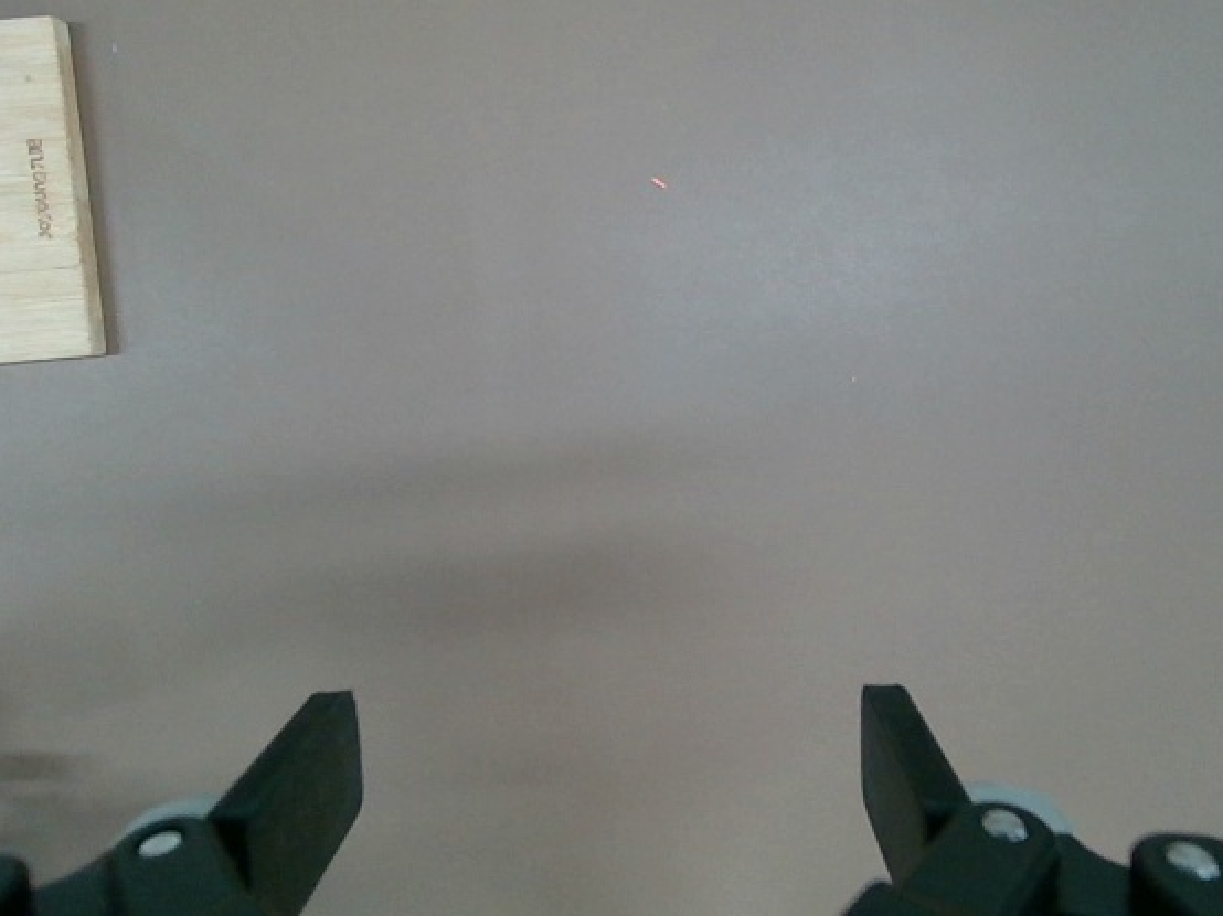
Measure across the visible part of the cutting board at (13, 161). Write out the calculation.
Physical span ≈ 23.8 cm
Opposite edges: (1, 20), (31, 359)
Span in pixels = √((31 − 1)² + (359 − 20)²) = 340 px
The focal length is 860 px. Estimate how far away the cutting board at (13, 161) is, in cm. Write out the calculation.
Depth = focal length × physical span ÷ span in pixels = 860 × 23.8 ÷ 340 = 60.2 cm
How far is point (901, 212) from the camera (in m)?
0.600
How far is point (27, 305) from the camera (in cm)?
60.3
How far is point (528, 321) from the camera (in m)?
0.611
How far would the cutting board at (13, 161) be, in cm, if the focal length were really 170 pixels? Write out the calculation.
Depth = focal length × physical span ÷ span in pixels = 170 × 23.8 ÷ 340 = 11.9 cm
